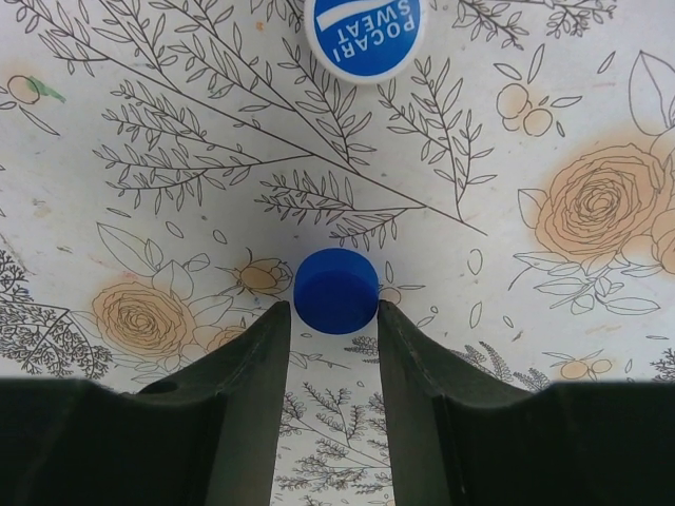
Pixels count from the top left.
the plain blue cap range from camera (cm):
13.6
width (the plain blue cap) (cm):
2.8
